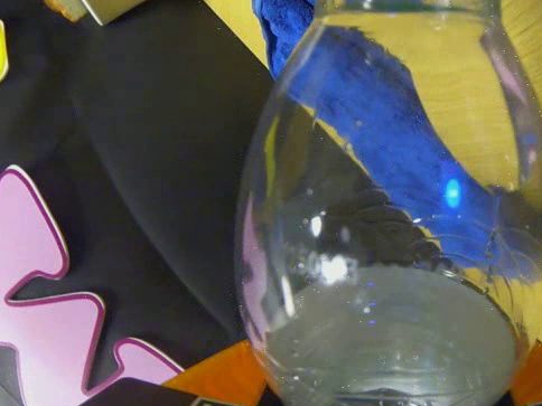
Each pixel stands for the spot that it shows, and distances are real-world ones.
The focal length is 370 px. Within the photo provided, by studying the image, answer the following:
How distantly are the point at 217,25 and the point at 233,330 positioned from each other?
41.3 centimetres

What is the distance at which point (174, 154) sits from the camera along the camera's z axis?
0.373 meters

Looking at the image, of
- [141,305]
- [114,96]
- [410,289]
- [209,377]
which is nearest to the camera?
[410,289]

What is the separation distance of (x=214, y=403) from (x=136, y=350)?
0.288 m

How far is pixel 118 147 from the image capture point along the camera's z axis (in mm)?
372

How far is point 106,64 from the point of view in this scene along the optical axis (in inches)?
14.95

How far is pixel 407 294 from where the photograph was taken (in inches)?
2.48

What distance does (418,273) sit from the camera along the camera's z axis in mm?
62

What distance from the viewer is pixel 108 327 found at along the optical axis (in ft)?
1.049

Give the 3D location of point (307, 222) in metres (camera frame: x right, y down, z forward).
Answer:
(0.007, 0.004, 0.069)

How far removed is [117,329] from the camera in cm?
32.0

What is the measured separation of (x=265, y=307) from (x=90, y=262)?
0.323 meters

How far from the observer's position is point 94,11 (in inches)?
14.37

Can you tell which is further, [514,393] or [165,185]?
[165,185]

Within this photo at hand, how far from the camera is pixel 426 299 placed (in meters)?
0.062

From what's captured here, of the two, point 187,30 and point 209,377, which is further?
point 187,30

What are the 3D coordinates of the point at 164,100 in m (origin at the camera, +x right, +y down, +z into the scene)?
(-0.131, -0.129, 0.393)

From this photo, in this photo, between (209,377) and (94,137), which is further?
(94,137)

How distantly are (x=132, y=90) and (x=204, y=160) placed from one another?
0.144m

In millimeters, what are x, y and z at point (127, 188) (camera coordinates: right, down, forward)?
(-154, -12, 359)

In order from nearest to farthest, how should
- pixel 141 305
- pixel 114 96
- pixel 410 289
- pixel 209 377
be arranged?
pixel 410 289
pixel 209 377
pixel 141 305
pixel 114 96

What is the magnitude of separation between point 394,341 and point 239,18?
43.8 centimetres

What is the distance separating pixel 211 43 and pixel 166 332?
0.382 m
